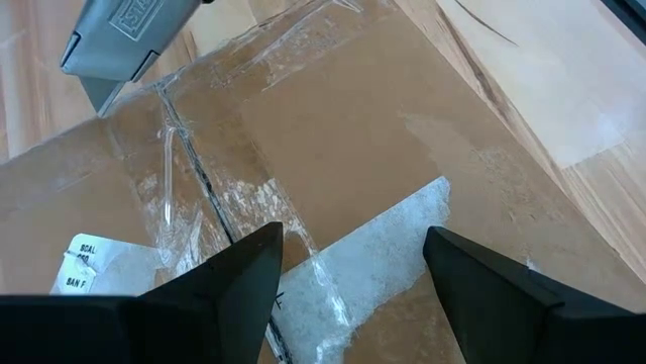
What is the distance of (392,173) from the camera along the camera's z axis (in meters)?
0.13

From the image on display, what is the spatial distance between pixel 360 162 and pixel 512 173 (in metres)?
0.06

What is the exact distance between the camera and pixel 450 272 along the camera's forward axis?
0.293 feet

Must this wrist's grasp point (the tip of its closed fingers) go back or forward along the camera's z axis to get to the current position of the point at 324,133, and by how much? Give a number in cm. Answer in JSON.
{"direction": "forward", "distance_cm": 3.0}

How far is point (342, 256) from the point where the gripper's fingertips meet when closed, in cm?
1.1

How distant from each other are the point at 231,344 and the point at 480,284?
2.22 inches

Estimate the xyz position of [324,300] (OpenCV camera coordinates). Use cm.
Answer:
(-0.1, 4.0, 11.3)

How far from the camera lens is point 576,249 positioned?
4.49 inches

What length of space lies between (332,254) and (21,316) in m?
0.09

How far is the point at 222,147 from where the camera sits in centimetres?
14.5

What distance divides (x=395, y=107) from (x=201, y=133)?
88 mm

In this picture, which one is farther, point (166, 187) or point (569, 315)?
point (166, 187)

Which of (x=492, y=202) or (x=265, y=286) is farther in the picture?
(x=492, y=202)

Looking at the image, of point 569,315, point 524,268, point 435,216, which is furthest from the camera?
point 435,216

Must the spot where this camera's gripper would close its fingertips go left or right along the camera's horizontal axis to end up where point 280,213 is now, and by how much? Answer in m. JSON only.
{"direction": "left", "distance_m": 0.028}

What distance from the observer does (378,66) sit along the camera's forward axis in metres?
0.15

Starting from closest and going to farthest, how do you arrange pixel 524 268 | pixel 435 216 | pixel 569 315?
1. pixel 569 315
2. pixel 524 268
3. pixel 435 216

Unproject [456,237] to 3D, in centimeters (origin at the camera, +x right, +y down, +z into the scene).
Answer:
(3.8, 1.5, 9.5)

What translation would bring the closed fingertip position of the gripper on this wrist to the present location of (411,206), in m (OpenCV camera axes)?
(0.022, -0.011, 0.013)

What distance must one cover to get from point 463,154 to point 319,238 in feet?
0.21

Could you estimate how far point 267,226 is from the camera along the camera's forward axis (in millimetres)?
103

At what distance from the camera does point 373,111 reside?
14.1 cm

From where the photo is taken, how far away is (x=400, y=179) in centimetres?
12.7

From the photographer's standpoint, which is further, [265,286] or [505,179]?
[505,179]

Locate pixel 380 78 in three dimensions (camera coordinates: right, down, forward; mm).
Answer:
(24, -48, 147)

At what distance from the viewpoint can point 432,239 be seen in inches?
4.00

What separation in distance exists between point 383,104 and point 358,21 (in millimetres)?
48
